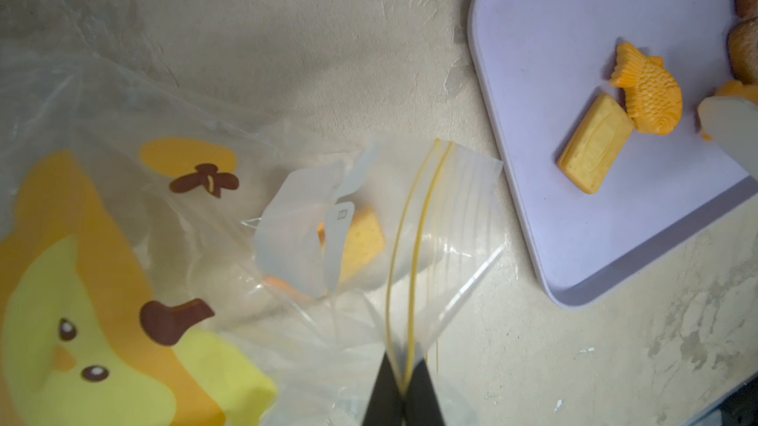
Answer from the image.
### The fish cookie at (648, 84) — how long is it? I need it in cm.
6.6 cm

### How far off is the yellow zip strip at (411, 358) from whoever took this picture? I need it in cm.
8.4 cm

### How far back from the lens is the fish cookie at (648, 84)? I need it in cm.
19.5 cm

